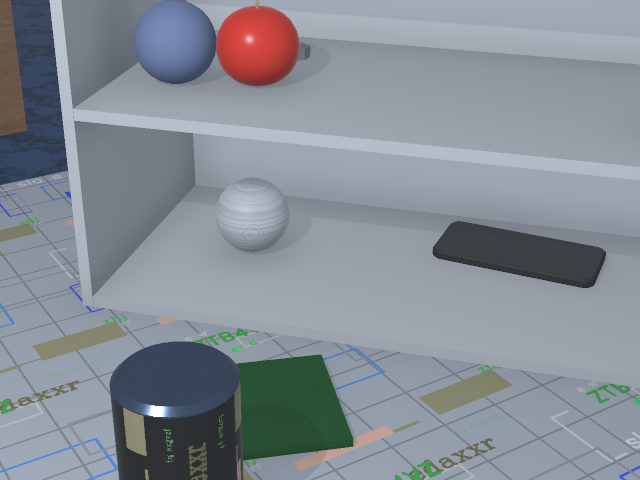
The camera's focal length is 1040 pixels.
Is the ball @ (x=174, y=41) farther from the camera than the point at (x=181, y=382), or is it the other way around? Out of the ball @ (x=174, y=41) and the point at (x=181, y=382), the one further from the camera is the ball @ (x=174, y=41).
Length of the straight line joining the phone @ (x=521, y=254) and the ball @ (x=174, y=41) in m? The straight-line distance between the phone @ (x=521, y=254) and the ball @ (x=174, y=41) is 0.357 m.
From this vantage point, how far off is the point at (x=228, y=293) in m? In camera coordinates, the point at (x=228, y=293) has a depth of 0.877 m.
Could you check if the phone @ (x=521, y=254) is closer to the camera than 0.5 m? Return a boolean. false
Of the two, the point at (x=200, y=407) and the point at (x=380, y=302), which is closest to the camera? Between the point at (x=200, y=407) and the point at (x=380, y=302), the lens is nearest to the point at (x=200, y=407).
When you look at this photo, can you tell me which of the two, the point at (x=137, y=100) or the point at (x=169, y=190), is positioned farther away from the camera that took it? Between the point at (x=137, y=100) and the point at (x=169, y=190), the more distant from the lens is the point at (x=169, y=190).
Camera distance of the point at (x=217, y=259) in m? By my estimate, the point at (x=217, y=259) is 0.931 m from the camera.
